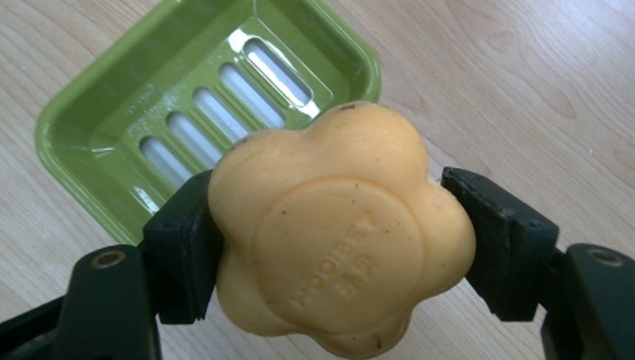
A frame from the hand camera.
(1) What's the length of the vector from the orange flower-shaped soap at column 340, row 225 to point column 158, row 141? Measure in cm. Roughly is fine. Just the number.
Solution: 12
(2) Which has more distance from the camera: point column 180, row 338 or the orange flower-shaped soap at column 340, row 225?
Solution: point column 180, row 338
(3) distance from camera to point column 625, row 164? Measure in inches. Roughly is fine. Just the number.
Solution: 7
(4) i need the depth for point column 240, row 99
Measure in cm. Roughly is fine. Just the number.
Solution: 15
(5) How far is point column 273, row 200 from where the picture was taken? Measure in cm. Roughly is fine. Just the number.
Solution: 6
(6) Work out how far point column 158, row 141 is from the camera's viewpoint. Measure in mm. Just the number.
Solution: 151
